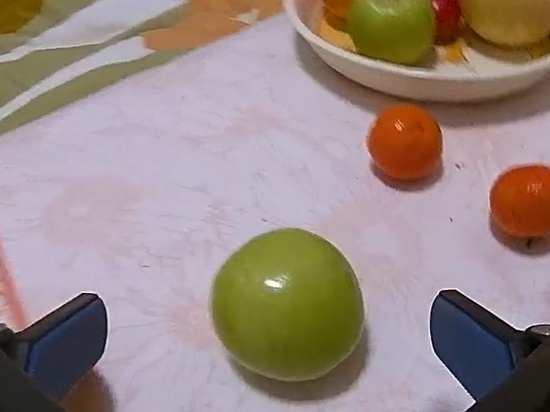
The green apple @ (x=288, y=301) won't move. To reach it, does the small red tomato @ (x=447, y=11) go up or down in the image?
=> Down
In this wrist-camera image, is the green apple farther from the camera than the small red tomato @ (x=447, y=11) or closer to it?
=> Closer
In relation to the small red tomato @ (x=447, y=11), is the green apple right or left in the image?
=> Left
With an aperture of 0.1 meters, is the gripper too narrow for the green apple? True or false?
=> False
